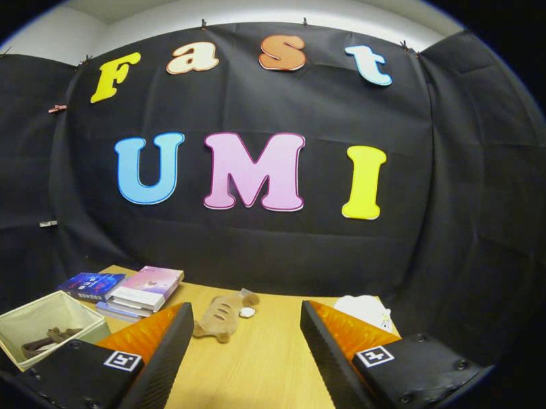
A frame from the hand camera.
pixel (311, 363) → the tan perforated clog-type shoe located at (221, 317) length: 0.27 meters
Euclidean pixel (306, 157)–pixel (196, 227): 0.50 meters
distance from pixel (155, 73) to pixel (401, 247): 1.38 meters
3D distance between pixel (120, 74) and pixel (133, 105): 0.29 meters
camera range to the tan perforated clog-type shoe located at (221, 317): 0.49 meters
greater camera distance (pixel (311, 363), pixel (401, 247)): pixel (401, 247)
